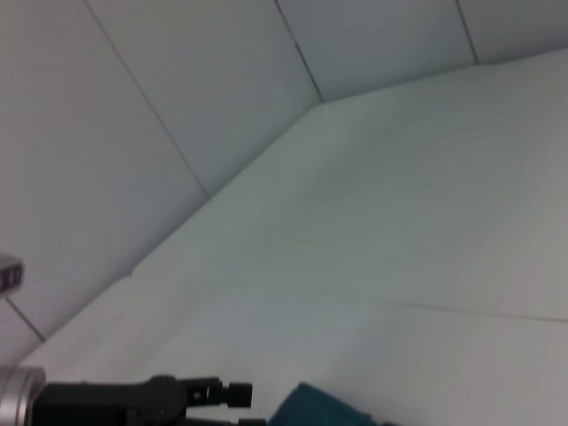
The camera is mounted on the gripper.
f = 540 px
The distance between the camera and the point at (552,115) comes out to 0.664 m.
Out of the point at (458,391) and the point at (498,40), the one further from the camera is the point at (498,40).
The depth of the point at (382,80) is 1.077 m.
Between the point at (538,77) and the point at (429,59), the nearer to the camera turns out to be the point at (538,77).
